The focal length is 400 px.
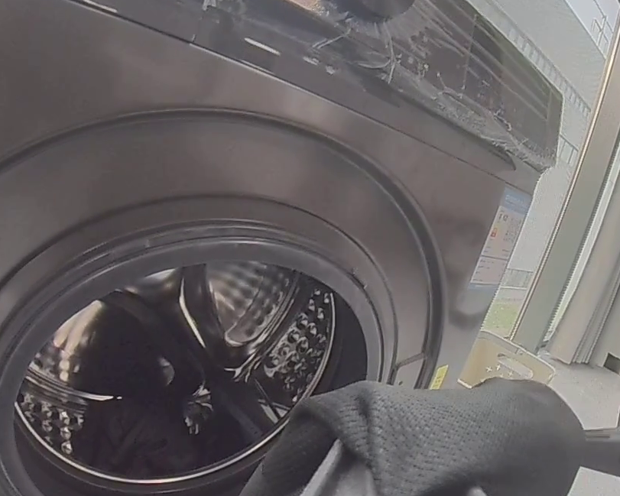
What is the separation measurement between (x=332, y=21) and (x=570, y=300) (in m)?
2.12

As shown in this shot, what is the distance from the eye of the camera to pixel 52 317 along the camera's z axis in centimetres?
20.8

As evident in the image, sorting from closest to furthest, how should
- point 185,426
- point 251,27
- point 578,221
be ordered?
point 251,27 < point 185,426 < point 578,221

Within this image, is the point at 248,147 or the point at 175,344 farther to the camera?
the point at 175,344

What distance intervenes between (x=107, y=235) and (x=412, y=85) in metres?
0.21

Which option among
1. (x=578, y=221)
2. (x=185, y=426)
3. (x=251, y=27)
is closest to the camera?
(x=251, y=27)

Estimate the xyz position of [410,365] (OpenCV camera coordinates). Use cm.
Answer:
(10.0, 12.3, 39.5)

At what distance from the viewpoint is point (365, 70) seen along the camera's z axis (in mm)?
232

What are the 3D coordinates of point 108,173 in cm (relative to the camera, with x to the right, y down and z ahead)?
(-10.7, -3.7, 20.0)

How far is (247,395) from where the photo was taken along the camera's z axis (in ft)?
2.02

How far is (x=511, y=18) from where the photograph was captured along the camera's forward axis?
3.645ft

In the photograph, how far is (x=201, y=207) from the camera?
0.764 ft

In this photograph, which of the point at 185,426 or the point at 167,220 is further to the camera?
the point at 185,426

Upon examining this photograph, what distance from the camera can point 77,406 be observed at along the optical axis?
523mm

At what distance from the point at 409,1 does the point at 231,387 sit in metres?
0.59

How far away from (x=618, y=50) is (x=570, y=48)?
48.6 cm

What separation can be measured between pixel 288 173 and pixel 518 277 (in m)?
1.80

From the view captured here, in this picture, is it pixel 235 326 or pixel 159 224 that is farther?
pixel 235 326

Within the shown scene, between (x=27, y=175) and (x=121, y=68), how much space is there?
0.234 ft

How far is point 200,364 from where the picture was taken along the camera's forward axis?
24.61 inches

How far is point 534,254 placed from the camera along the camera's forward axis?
5.663ft

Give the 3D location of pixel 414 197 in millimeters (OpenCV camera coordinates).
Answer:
(81, -39, 299)

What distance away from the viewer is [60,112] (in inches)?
6.68
